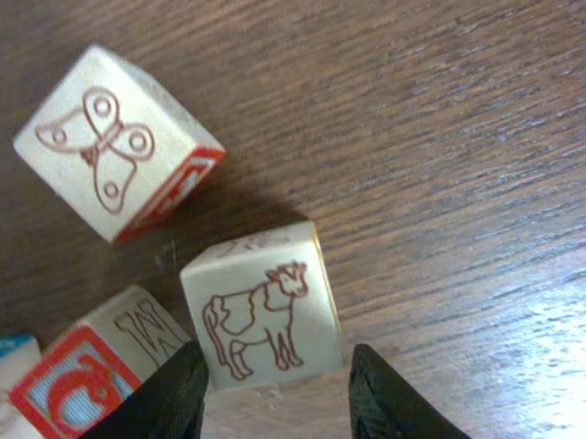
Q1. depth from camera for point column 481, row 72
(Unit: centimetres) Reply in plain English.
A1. In camera coordinates, point column 481, row 72 has a depth of 10.7 cm.

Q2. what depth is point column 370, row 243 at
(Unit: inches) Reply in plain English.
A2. Point column 370, row 243 lies at roughly 4.5 in from the camera.

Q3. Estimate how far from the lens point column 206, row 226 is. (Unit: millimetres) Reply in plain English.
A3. The z-distance from the camera to point column 206, row 226 is 115 mm.

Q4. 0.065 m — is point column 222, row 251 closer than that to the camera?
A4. Nope

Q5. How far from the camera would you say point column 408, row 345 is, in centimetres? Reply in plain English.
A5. In this image, the depth of point column 408, row 345 is roughly 11.6 cm.

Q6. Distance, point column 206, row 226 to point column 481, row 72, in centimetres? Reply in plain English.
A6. A string stretched from point column 206, row 226 to point column 481, row 72 would measure 8.6 cm.

